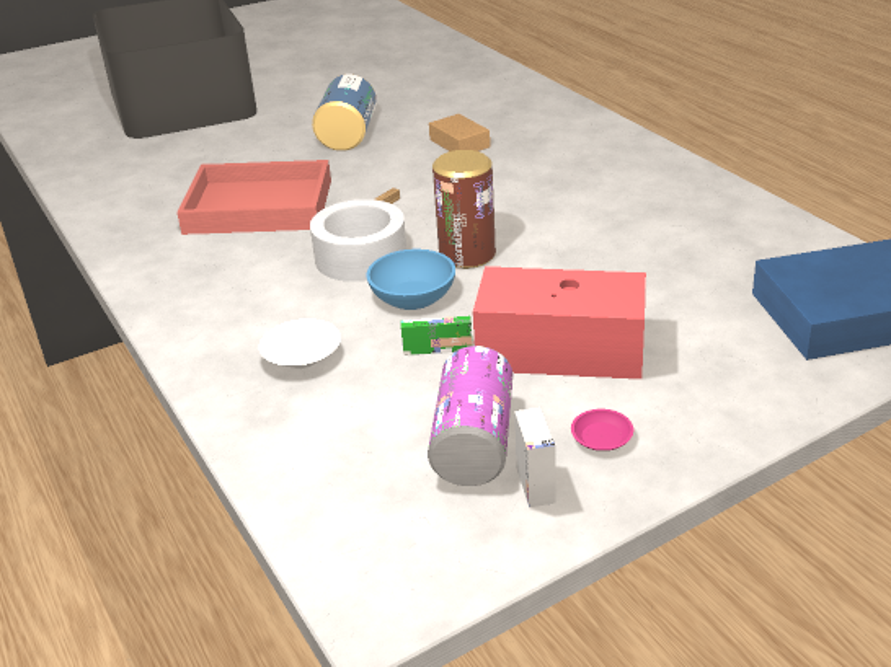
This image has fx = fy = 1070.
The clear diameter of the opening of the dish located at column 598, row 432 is 5.0 cm.
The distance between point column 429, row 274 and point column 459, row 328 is 14.2 cm.
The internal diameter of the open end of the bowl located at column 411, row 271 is 8.9 cm.
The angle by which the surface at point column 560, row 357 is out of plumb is 0°.
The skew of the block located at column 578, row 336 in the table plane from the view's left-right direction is 10°.
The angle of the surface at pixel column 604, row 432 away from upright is 90°.
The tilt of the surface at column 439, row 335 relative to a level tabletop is 90°.
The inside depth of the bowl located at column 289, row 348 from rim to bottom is 1.6 cm.
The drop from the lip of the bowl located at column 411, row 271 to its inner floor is 2.9 cm.
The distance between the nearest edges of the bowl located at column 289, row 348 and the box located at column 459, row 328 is 6.1 cm.
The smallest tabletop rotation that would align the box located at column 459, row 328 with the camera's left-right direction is 2°.
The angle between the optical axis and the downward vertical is 55°.
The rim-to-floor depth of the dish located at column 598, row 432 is 0.8 cm.
